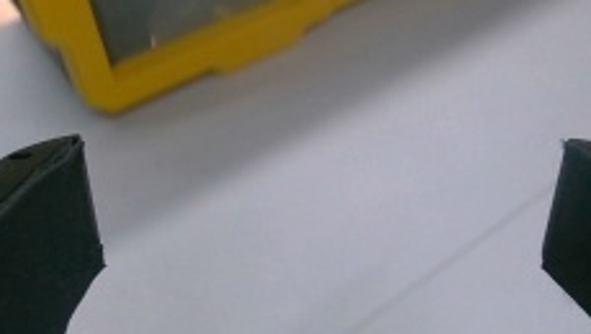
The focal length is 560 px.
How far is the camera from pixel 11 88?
31.3 cm

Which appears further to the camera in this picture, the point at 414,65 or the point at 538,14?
the point at 538,14

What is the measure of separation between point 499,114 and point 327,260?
13.0 centimetres

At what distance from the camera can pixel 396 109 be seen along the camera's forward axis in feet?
0.975

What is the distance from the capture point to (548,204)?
0.830 feet

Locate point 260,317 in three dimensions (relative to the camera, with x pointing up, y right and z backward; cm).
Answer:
(-5.9, -1.4, -21.4)

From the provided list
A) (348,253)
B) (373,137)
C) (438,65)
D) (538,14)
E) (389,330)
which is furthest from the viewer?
(538,14)

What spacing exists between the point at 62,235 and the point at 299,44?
10.42 inches

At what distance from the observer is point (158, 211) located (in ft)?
0.824

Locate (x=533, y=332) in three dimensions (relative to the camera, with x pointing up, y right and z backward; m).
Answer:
(-0.063, 0.091, -0.209)

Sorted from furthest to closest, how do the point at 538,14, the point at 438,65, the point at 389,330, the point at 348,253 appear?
the point at 538,14 > the point at 438,65 > the point at 348,253 > the point at 389,330

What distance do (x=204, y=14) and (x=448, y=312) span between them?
0.194 metres

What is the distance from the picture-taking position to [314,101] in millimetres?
302

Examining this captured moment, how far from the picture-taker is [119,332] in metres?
0.209

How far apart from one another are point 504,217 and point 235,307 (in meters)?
0.125

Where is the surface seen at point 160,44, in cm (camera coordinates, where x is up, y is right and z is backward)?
(6.3, -7.0, -29.4)

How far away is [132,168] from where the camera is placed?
270 mm

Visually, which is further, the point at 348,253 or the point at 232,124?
the point at 232,124

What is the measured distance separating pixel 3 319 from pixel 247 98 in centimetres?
23.9

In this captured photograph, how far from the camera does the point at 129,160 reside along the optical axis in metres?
0.273

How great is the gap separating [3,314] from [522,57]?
317 mm

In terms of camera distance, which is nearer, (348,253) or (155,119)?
(348,253)

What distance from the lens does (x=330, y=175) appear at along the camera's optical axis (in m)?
0.265
